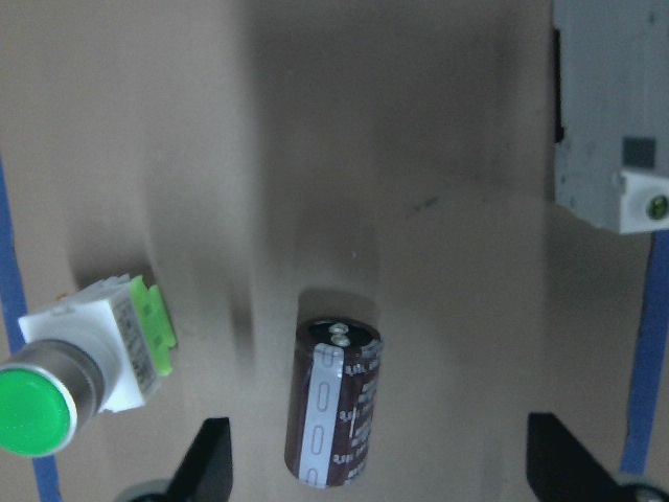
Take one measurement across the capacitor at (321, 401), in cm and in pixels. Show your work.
Real span ≈ 2.7 cm
Endpoints: (291, 398), (372, 408)
Span in the image = √((372 - 291)² + (408 - 398)²) = 82 px
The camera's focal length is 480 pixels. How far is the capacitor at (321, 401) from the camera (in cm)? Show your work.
Distance from the camera = focal length · real span / span in the image = 480 · 2.7 / 82 = 15.8 cm
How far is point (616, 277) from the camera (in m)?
0.172
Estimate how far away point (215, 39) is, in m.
0.155
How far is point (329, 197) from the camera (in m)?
0.167
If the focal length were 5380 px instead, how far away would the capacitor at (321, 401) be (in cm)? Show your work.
Distance from the camera = focal length · real span / span in the image = 5380 · 2.7 / 82 = 177.1 cm
